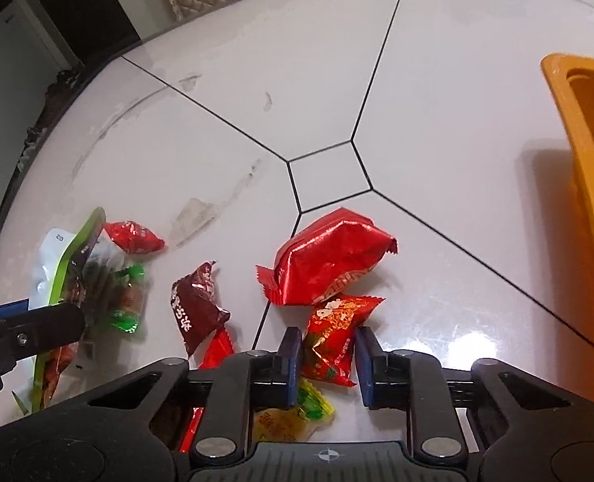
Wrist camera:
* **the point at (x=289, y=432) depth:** 6.1 inches.
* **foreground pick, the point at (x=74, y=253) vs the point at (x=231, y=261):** The point at (x=74, y=253).
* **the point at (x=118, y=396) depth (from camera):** 2.9 inches.
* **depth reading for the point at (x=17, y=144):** 74.7 inches.
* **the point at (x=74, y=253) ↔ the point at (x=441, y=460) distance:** 7.1 inches.
